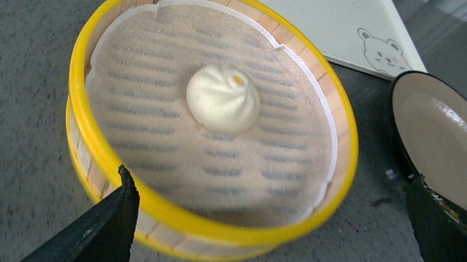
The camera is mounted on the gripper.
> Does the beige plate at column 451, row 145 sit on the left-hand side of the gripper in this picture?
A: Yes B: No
B
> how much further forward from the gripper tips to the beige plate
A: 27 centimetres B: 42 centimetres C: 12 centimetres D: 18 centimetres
A
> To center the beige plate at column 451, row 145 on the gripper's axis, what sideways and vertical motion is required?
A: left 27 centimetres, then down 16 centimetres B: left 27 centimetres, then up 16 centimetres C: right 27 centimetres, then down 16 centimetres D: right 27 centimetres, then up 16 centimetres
C
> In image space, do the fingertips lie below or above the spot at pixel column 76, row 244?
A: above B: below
A
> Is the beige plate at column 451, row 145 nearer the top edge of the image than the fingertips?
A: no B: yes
B
